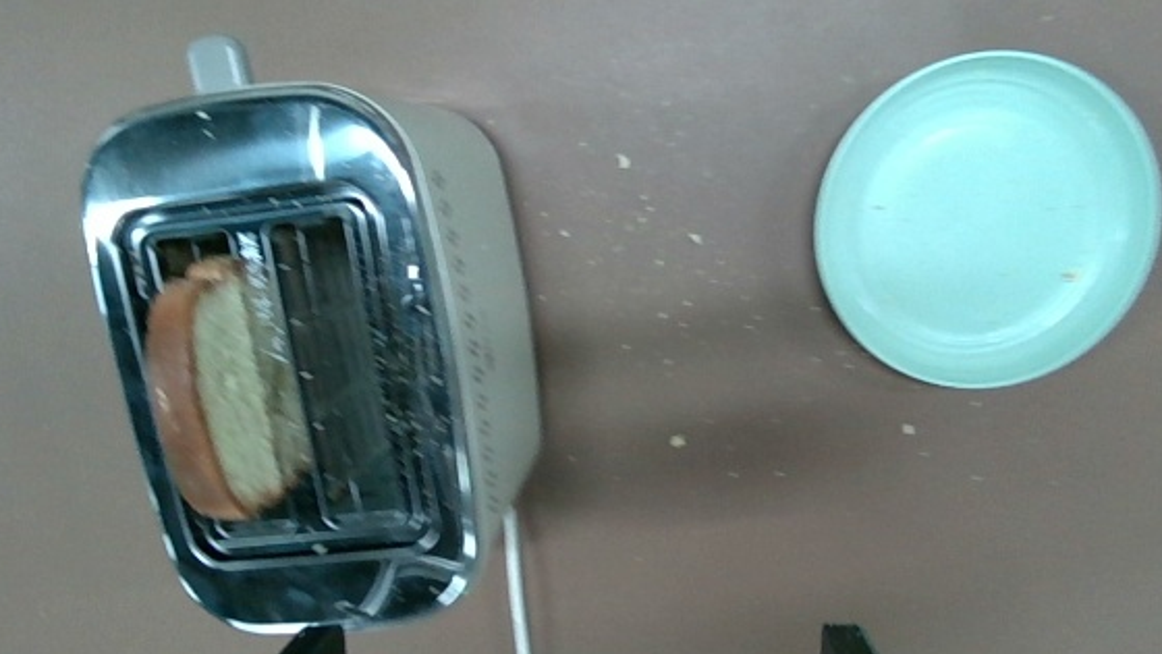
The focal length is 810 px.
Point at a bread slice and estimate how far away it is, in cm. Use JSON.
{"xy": [223, 385], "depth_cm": 31.9}
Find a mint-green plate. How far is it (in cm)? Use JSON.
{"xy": [988, 212], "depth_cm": 49.0}
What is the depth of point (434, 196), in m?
0.35
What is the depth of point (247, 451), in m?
0.33
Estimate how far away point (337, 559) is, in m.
0.37
